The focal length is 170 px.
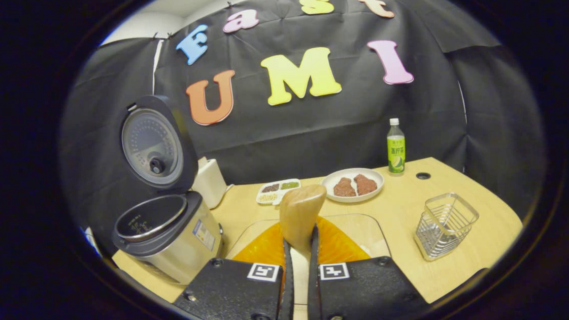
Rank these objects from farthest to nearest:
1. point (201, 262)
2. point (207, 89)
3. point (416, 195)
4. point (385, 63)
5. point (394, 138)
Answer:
point (207, 89)
point (385, 63)
point (394, 138)
point (416, 195)
point (201, 262)

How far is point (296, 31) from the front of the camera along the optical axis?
606 mm

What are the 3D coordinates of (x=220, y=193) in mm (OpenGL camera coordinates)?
(-267, -157, -627)

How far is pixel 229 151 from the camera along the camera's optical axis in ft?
2.679

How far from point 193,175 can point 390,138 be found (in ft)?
1.930

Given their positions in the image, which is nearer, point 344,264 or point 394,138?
point 344,264

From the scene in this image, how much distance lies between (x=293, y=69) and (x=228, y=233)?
80.2 cm

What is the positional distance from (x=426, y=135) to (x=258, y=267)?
96.7 cm

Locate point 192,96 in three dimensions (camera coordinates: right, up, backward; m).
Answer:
(-0.531, 0.400, -0.759)

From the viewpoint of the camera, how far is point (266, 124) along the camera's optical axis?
76.2cm

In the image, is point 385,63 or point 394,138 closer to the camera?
point 394,138

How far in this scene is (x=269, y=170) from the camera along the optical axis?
2.684 ft

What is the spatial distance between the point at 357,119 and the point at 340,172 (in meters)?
0.313

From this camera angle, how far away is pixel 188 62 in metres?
0.703

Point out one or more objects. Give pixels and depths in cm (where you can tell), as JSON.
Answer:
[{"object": "chopstick holder", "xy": [445, 225]}, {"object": "clear glass dish", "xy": [371, 231]}, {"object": "small divided tray", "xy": [277, 191], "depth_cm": 59.4}, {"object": "light wood-grain table", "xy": [453, 186]}, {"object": "white plate", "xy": [353, 185], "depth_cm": 50.8}, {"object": "wooden spoon", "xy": [301, 213], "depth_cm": 9.7}]

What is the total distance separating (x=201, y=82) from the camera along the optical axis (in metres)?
0.737

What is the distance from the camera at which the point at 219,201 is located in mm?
601

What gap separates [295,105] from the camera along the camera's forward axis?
0.723 m
